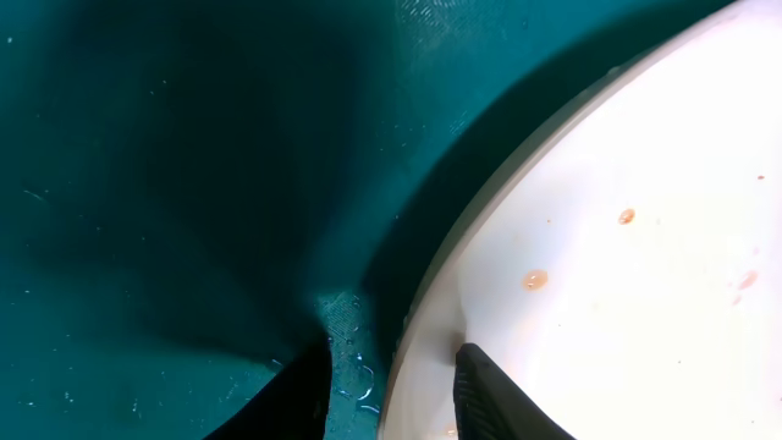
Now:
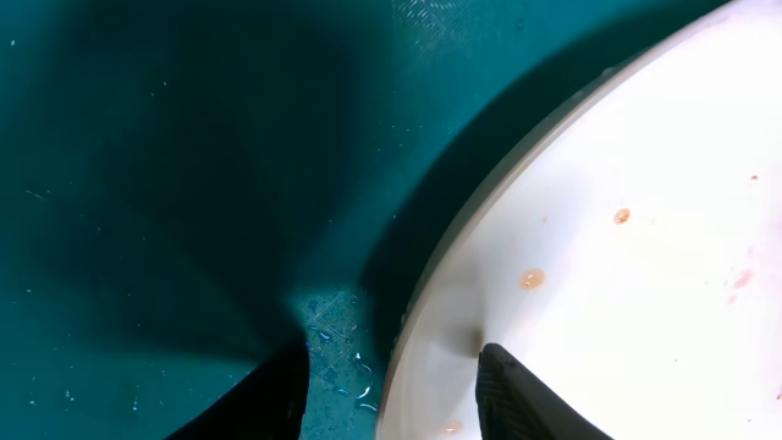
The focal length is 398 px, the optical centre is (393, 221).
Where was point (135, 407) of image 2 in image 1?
[134, 409]
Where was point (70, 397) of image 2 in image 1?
[69, 399]
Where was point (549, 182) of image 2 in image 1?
[553, 183]
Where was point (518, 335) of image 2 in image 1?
[520, 337]
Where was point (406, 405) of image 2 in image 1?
[408, 406]
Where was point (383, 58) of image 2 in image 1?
[386, 56]
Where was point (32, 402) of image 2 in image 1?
[31, 404]
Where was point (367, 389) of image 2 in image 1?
[368, 390]
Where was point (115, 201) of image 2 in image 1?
[114, 201]
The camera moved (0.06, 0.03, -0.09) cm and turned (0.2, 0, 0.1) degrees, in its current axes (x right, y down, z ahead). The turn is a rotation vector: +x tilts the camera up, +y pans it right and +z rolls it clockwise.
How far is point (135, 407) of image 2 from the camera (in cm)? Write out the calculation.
In image 1: (134, 409)
Lens distortion: small
Without the rotation = (134, 409) rotated by (-0.2, 0, -0.1) degrees = (134, 411)
Disparity in y = 411 - 407 = 4 px, too small to triangulate
Depth ≈ 9.3 cm
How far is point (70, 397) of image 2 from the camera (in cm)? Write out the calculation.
In image 1: (69, 399)
Lens distortion: small
Without the rotation = (69, 399) rotated by (-0.2, 0, -0.1) degrees = (69, 401)
Disparity in y = 401 - 397 = 4 px, too small to triangulate
Depth ≈ 8.9 cm
